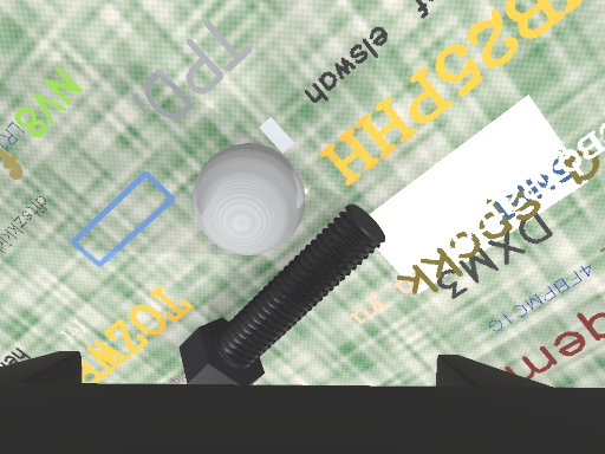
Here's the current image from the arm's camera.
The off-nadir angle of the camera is 26°.
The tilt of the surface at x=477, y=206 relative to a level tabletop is 0°.
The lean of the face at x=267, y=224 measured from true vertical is 66°.
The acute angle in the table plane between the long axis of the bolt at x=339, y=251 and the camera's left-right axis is 49°.
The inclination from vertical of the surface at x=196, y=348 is 30°.
